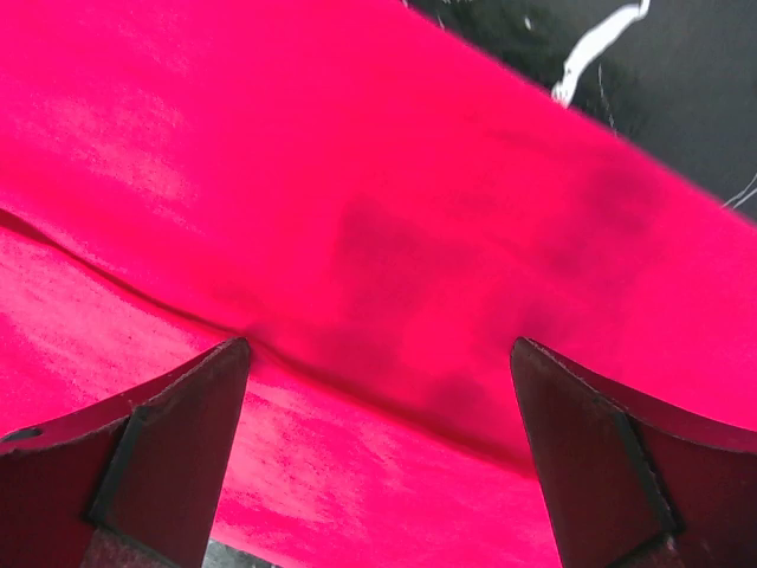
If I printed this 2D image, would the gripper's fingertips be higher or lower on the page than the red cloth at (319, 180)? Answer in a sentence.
The gripper's fingertips are lower in the 2D image.
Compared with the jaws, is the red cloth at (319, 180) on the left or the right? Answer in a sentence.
Horizontally, the red cloth at (319, 180) is offset from the gripper to the left.
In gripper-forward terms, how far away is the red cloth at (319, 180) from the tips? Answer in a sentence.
The red cloth at (319, 180) lies ahead of the gripper tips, along the gripper axis, by 1.3 in.
